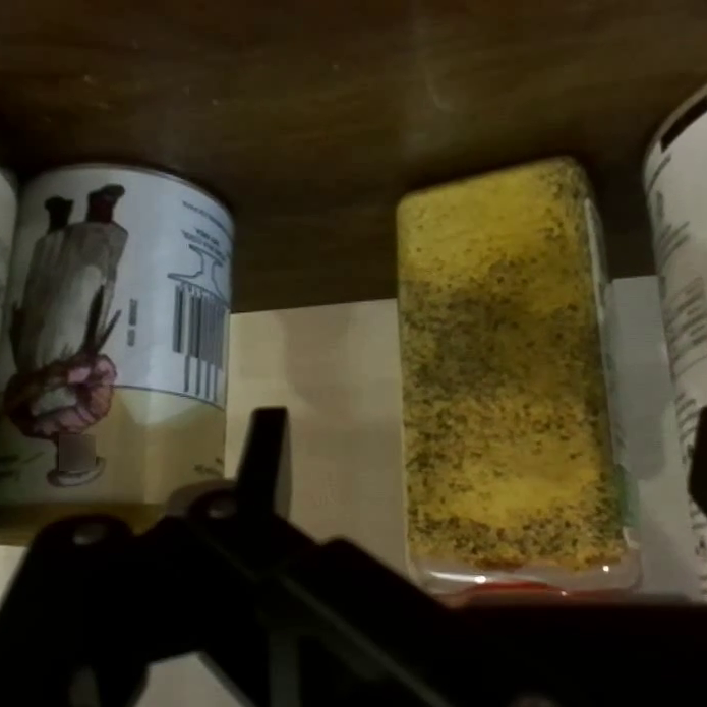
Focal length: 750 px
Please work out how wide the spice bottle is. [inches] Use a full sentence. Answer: The width of the spice bottle is 2.1 inches.
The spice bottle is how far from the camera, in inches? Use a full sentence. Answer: The camera depth at the spice bottle is 7.7 inches.
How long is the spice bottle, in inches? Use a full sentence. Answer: Measured end to end, the spice bottle is approximately 4.4 inches.
